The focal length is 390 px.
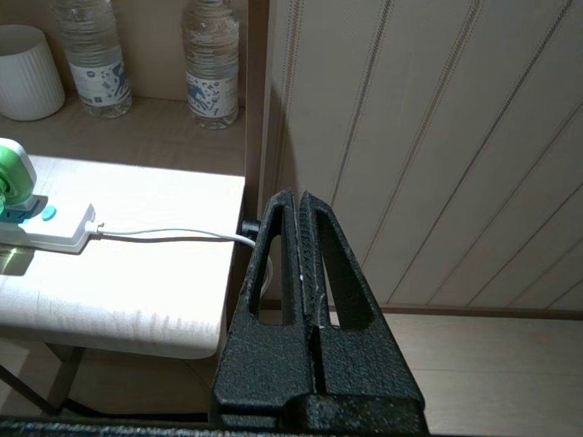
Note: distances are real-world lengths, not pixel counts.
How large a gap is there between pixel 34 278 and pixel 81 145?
0.197m

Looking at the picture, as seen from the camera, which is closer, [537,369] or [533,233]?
[533,233]

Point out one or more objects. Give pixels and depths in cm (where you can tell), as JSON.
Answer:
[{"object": "thin white cord", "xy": [240, 237]}, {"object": "power strip", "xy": [56, 233], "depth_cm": 35.7}]

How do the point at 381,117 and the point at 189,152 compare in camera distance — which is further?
the point at 381,117

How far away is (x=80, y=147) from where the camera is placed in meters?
0.477

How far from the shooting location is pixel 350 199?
0.795 m

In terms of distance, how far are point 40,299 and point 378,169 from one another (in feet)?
1.874

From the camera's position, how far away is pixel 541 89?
605 millimetres

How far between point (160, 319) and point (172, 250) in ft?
0.250

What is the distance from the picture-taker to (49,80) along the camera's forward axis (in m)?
0.498

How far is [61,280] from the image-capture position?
35.2 cm

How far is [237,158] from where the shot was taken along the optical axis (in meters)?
0.488

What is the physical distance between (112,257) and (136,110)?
25.8cm

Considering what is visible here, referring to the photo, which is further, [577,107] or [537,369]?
[537,369]

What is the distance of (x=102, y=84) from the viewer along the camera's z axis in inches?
19.00

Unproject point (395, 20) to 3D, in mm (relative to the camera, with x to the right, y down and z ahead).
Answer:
(135, -260, 526)

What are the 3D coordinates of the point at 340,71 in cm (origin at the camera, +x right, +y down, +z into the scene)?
(7.1, -21.6, 58.3)

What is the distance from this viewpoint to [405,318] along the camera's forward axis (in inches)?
46.18
